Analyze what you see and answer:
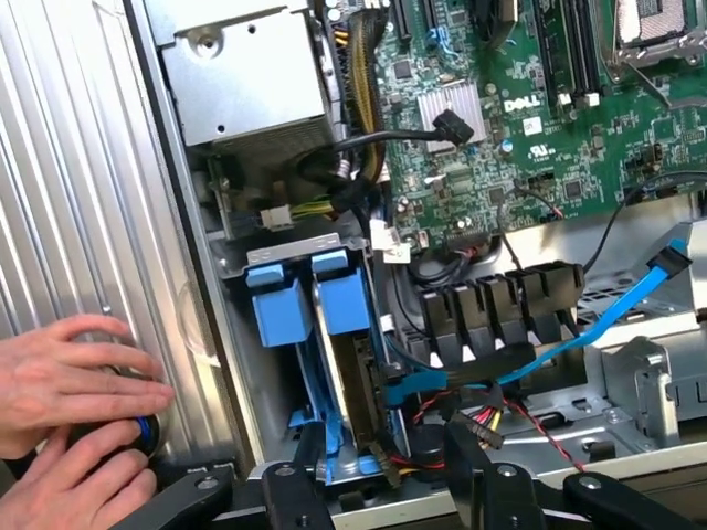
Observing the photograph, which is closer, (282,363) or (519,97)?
(282,363)

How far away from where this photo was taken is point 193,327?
0.377m

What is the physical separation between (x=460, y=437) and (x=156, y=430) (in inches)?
12.94

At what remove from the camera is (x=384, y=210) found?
28.7 cm

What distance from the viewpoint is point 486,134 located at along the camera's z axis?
0.330 m

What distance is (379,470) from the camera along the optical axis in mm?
211

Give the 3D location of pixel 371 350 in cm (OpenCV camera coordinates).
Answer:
(0.9, 4.0, 21.6)

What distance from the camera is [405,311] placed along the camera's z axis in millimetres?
359

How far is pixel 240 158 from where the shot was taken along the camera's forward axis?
0.754 feet

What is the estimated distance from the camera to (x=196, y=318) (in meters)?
0.376

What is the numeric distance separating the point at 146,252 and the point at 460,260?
261 mm

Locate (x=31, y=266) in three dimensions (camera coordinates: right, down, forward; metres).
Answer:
(-0.278, -0.003, 0.372)

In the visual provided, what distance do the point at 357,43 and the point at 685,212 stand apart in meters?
0.301

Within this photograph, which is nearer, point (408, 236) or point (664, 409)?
point (664, 409)

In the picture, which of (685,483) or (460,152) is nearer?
(685,483)

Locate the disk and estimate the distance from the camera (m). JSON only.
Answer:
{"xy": [360, 381], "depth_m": 0.218}

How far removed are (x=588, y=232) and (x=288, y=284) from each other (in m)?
0.268

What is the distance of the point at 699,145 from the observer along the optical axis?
12.96 inches
